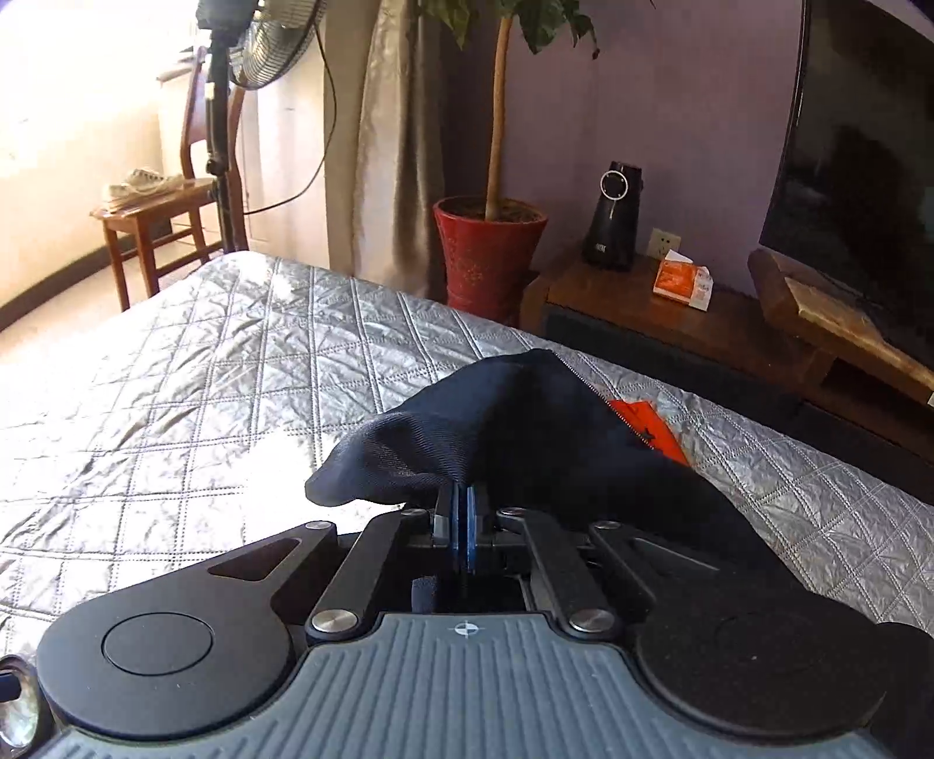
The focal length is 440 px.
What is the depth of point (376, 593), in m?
0.065
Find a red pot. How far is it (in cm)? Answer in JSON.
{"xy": [488, 257], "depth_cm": 87.5}
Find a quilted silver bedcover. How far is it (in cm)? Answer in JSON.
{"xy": [170, 444], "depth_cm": 28.2}
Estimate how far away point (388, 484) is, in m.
0.149
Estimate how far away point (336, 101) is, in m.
0.838
